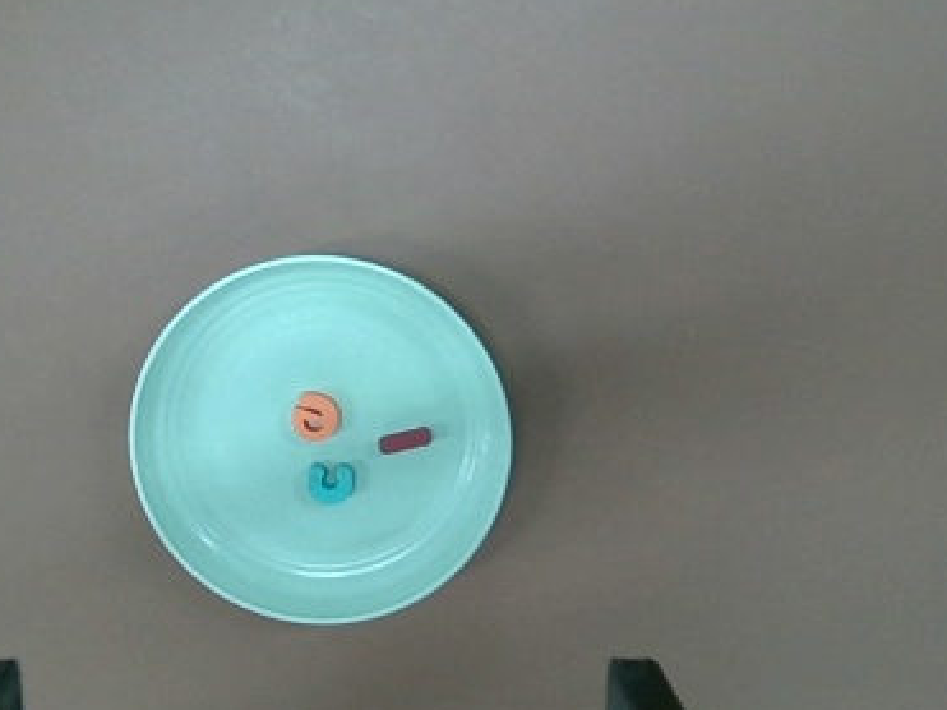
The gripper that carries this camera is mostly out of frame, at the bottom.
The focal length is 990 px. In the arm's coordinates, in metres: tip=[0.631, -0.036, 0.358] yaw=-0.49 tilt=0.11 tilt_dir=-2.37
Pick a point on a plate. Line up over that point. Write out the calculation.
Plate: at (353, 333)
Where the gripper would land: (383, 298)
Gap right in the picture ≈ -0.017 m
Gap up in the picture ≈ -0.019 m
Picture right, in the arm's axes = (cos(yaw), sin(yaw)) = (cos(-0.49), sin(-0.49)) = (0.882, -0.471)
Picture up, in the arm's axes = (-sin(yaw), cos(yaw)) = (0.471, 0.882)
Move = gap right × picture right + gap up × picture up = -0.017 × (0.882, -0.471) + (-0.019) × (0.471, 0.882) = (-0.024, -0.009) m
Target = tip + move = (0.631, -0.036) + (-0.024, -0.009) = (0.607, -0.045) m
Length of the move = √((-0.024)² + (-0.009)²) = 0.026 m
Lined up before the move (within 0.02 m)? 0.026 ≥ 0.02, so no
